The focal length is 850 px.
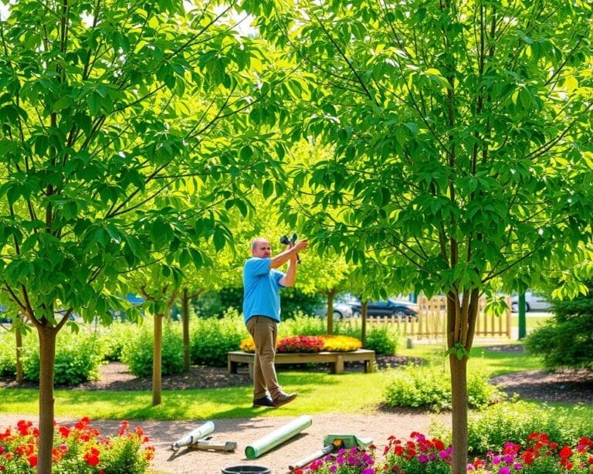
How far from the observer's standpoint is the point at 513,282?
20.6ft

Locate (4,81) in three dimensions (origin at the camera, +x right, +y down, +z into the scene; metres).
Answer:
(-1.68, -0.89, 4.89)

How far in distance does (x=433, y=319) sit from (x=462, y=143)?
20292mm

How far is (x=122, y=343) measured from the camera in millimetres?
18531

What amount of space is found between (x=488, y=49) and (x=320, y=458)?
13.4 feet

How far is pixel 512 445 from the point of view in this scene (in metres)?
7.36

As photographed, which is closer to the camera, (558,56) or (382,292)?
(558,56)

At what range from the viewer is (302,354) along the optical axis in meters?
16.5

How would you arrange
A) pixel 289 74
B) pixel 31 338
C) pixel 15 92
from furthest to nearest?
pixel 31 338 → pixel 289 74 → pixel 15 92

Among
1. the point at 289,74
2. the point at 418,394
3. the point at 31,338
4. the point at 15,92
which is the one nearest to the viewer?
the point at 15,92

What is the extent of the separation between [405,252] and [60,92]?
291 centimetres

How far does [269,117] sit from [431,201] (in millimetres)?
1258

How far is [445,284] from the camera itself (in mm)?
5801

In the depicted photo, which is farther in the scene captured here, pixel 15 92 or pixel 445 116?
pixel 445 116

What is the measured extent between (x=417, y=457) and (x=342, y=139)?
3.11 meters

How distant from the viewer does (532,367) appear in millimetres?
17141

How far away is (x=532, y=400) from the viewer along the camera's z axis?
41.5 ft

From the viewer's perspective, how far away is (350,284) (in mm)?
17859

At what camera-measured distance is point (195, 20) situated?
19.3 ft

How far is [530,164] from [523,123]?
1.17ft

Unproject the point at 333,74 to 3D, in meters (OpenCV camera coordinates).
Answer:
(0.28, -1.20, 6.30)

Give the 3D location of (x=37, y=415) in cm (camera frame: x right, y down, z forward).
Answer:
(-355, 245, 1165)
